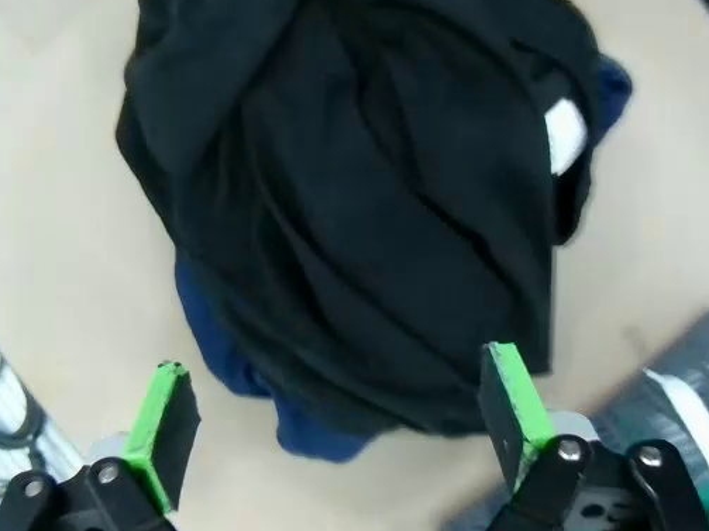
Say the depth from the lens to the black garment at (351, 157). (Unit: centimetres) 21 cm.
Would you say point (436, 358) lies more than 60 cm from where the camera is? No.
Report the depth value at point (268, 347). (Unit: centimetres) 24 cm.
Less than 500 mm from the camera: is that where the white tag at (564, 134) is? Yes.
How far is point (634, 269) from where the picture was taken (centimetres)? 31 cm.
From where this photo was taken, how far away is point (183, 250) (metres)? 0.25 m.
